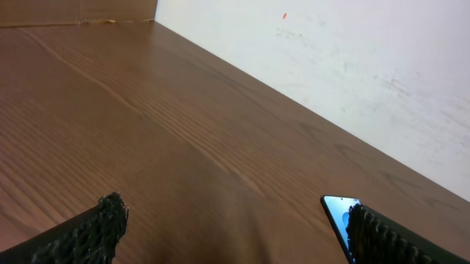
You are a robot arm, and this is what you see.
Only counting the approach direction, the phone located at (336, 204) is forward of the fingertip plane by 20 centimetres.
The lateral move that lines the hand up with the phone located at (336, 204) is 15 centimetres right.
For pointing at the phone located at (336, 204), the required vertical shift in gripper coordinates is down.
